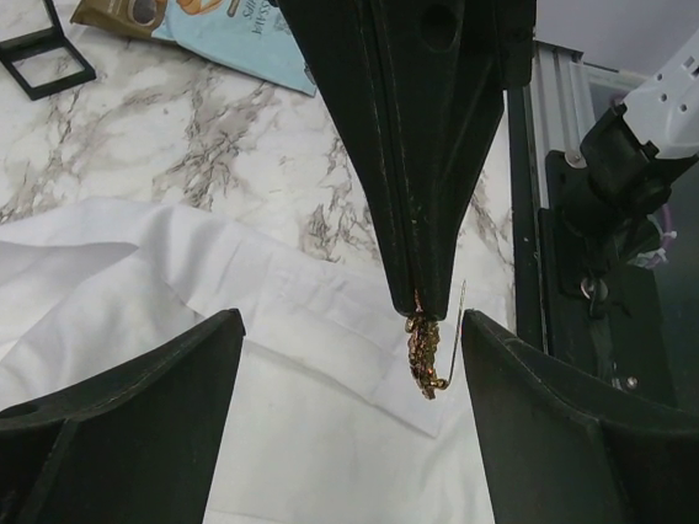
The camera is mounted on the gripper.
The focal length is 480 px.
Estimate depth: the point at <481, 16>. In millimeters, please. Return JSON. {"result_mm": 127}
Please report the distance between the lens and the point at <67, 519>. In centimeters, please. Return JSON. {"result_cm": 6.9}
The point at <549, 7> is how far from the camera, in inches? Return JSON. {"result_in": 25.4}
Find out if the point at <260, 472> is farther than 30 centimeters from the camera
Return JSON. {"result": true}
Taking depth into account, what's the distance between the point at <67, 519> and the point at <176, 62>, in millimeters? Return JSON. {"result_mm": 581}
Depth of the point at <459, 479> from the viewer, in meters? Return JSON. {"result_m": 0.377}
